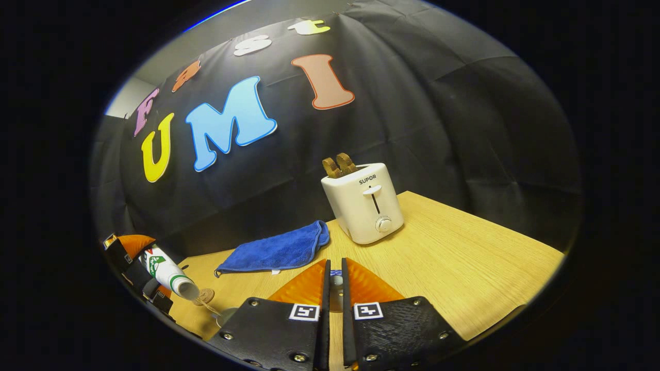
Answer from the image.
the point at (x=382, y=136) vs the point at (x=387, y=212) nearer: point at (x=387, y=212)
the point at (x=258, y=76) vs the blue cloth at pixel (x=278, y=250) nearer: blue cloth at pixel (x=278, y=250)
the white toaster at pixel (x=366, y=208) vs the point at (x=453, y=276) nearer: point at (x=453, y=276)
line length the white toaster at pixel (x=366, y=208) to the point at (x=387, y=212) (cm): 5
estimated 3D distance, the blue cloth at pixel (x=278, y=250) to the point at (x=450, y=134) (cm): 67
